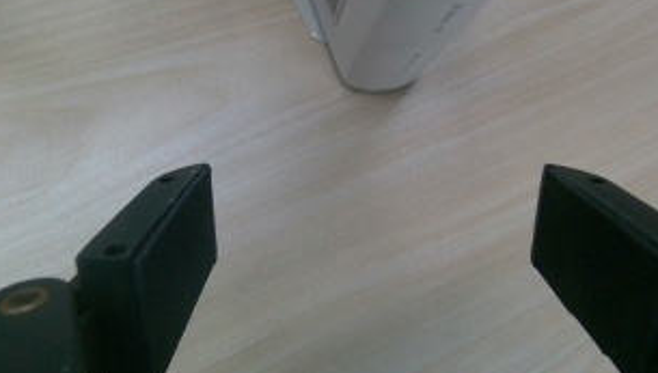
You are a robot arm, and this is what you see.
<question>distance from camera to the point at [208, 333], in cm?</question>
<answer>17.7cm</answer>
<question>Give the 3D distance separating the point at [262, 255] and the point at [102, 283]. Report lengths in cm.</question>
<answer>12.0cm</answer>
<question>Which has the larger depth value, the point at [635, 117] or the point at [262, 255]?</question>
<answer>The point at [635, 117]</answer>
